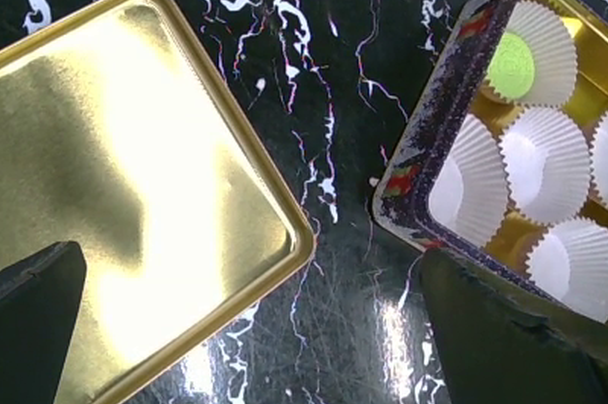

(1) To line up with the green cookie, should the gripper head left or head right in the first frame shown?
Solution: Right.
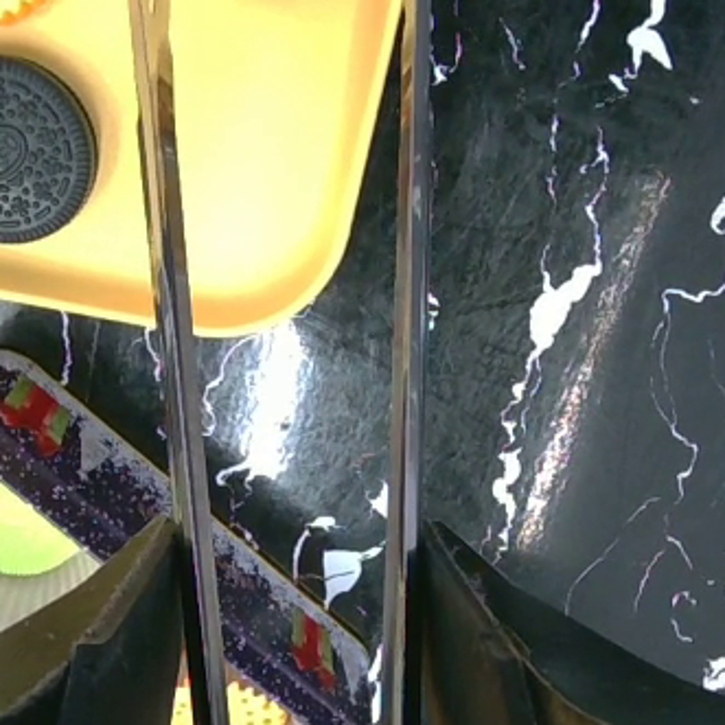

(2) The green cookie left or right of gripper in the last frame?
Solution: Left.
